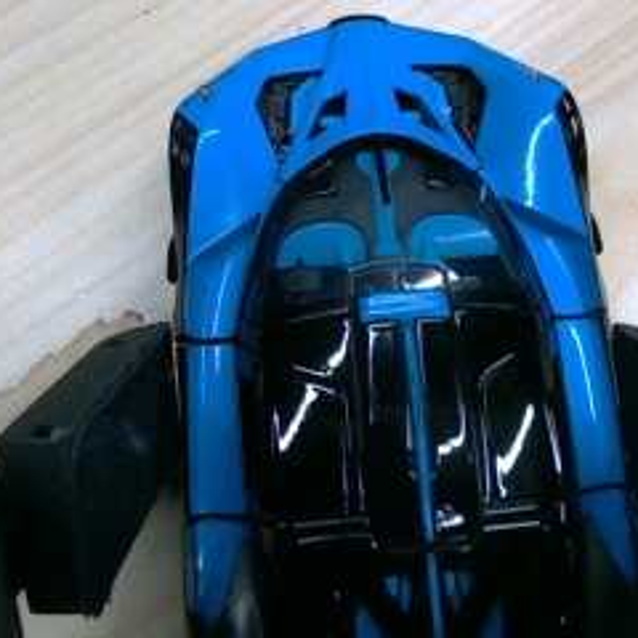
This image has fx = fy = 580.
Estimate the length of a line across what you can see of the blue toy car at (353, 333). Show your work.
True size ≈ 5.9 cm
Edge pixels: (177, 343), (607, 321)
Size in the image = sqrt((607 - 177)^2 + (343 - 321)^2) = 431 px
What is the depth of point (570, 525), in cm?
7.2
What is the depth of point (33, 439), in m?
0.061
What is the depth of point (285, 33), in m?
0.127
